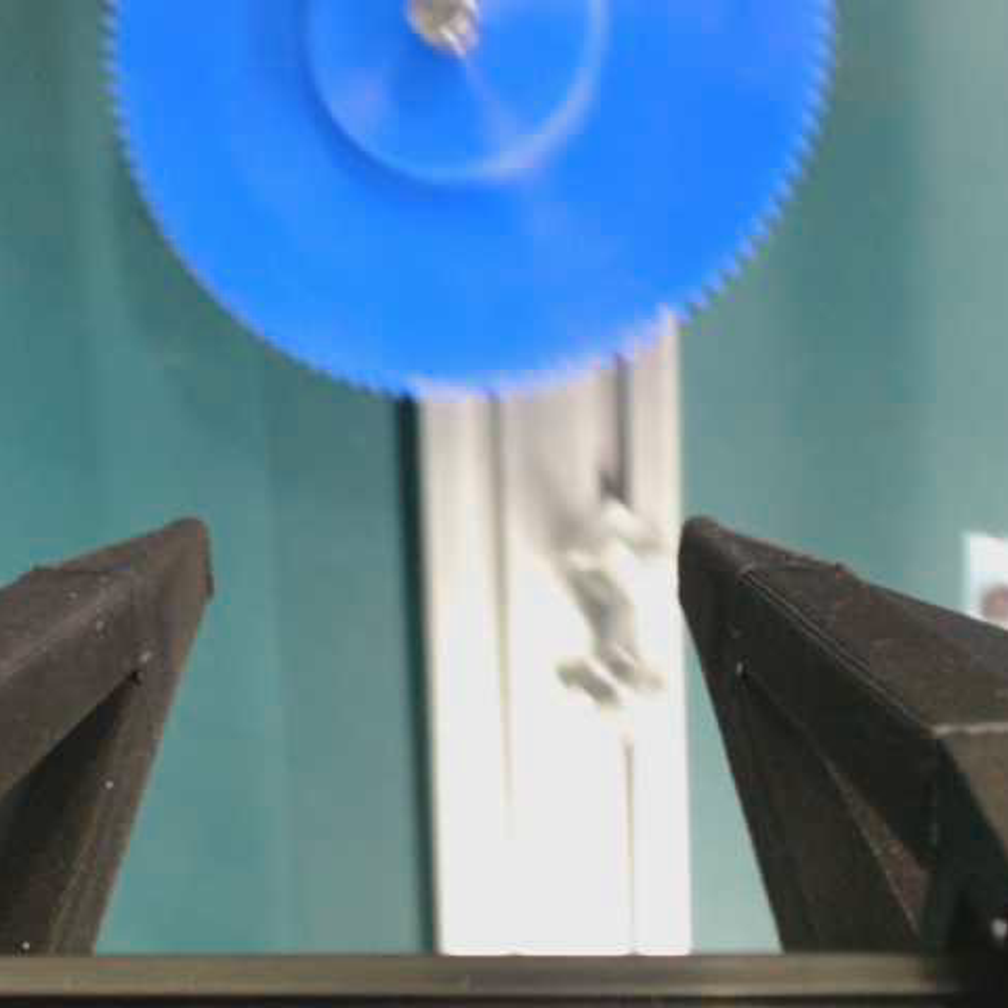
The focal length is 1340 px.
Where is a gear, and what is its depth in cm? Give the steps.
Location: (479, 219)
Opposite edges: (145, 197), (782, 197)
Size in the image = 782 - 145 = 637 px
True size ≈ 14.1 cm
Depth = focal length · true size / size in the image = 1340 · 14.1 / 637 = 29.7 cm
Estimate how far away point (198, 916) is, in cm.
36.2
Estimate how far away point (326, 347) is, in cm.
30.3
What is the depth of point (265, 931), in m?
0.361
